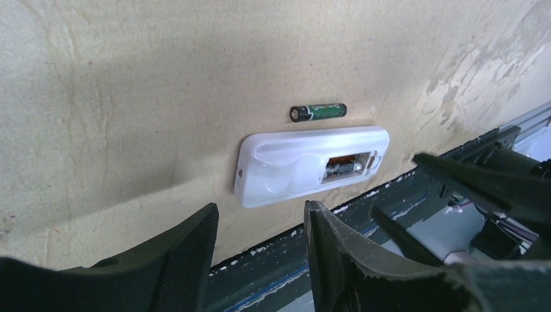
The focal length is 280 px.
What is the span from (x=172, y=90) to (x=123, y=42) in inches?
1.08

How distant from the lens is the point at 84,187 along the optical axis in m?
0.13

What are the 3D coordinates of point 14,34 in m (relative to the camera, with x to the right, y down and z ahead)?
(-0.088, -0.041, 0.092)

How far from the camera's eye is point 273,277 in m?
0.27

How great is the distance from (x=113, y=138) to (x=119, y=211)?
43 millimetres

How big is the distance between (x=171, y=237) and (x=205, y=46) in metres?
0.09

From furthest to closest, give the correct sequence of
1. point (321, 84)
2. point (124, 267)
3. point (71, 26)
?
point (321, 84), point (71, 26), point (124, 267)

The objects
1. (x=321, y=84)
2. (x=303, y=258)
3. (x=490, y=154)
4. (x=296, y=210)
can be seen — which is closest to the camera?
(x=321, y=84)

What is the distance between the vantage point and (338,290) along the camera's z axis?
0.09 meters

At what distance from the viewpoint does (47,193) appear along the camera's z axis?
122mm

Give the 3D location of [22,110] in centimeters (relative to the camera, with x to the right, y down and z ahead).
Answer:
(-9.6, -1.8, 10.3)

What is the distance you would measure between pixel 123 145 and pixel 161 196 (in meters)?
0.04

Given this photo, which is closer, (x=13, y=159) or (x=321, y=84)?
(x=13, y=159)

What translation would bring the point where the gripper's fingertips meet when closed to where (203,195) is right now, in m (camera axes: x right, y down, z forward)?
(-0.039, -0.001, 0.023)

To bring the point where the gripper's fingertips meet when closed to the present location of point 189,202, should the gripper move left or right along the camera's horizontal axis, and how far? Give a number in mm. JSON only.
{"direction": "left", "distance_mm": 47}

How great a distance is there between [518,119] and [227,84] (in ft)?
1.78

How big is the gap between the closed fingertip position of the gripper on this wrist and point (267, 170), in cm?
2.3

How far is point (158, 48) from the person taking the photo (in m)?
0.12

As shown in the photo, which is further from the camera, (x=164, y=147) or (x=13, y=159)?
(x=164, y=147)

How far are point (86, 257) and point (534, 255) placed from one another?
0.24 meters

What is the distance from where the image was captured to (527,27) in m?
0.31

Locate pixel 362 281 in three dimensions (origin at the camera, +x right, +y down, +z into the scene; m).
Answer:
(0.019, 0.028, 0.063)

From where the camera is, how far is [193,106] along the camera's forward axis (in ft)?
0.46

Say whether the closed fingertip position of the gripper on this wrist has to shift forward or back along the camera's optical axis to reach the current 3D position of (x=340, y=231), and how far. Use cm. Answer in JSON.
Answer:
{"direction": "back", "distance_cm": 4.8}

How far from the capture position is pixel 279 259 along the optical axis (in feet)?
0.84

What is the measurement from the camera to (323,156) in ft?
0.60

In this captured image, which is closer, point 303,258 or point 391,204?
point 303,258
